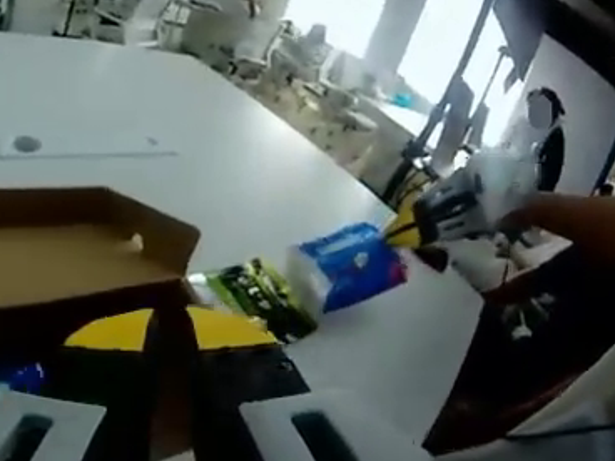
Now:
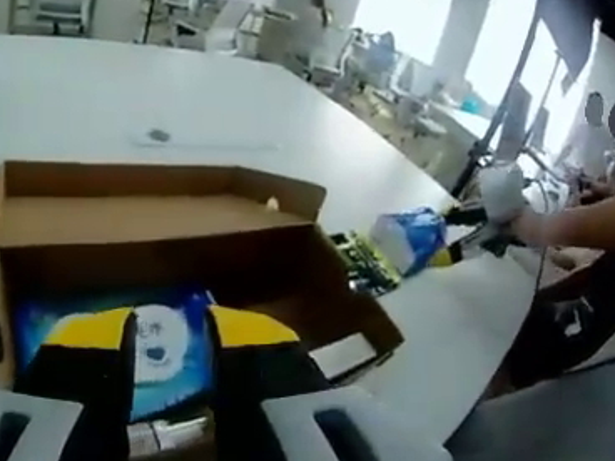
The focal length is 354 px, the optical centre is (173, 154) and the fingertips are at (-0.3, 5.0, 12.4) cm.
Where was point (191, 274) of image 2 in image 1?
[19, 341]
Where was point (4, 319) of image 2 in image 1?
out of view
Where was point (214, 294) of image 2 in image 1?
[44, 368]
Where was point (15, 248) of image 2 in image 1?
out of view
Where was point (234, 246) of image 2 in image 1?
[72, 310]
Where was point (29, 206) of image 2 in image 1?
out of view
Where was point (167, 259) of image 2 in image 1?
out of view
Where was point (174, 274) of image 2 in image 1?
[2, 340]
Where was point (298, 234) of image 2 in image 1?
[159, 292]
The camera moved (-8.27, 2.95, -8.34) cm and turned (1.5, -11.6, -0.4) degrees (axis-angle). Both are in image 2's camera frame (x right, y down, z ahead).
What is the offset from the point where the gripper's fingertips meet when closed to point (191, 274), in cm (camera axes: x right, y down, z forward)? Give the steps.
In image 1: (19, 341)
Lens distortion: too large to triangulate
Depth by eye: about 30.0 cm
Right of the camera: about 1.6 cm
Down from the camera: about 10.7 cm
Offset = (right, down, depth) - fingertips = (1.6, 10.7, 30.0) - (-0.3, 5.0, 12.4) = (1.9, 5.7, 17.6) cm
Would the fingertips close on that exact spot? no
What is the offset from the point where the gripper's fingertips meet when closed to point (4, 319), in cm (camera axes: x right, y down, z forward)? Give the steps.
In image 1: out of view, so can't triangulate
Depth by eye: about 19.1 cm
Right of the camera: about -10.9 cm
Down from the camera: about 10.7 cm
Offset = (right, down, depth) - fingertips = (-10.9, 10.7, 19.1) - (-0.3, 5.0, 12.4) = (-10.6, 5.7, 6.7) cm
Would the fingertips close on that exact spot? no
